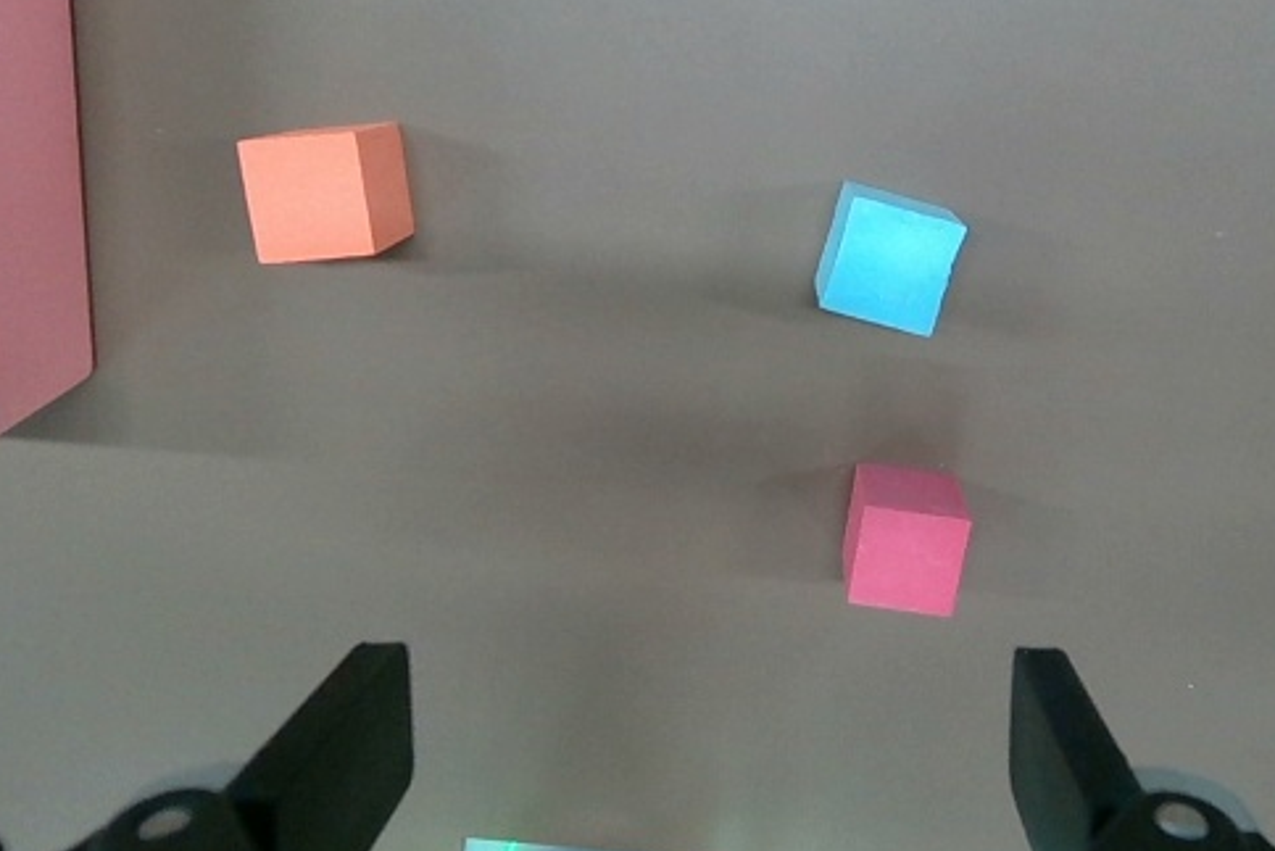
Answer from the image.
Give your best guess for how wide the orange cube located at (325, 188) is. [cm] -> 7.9cm
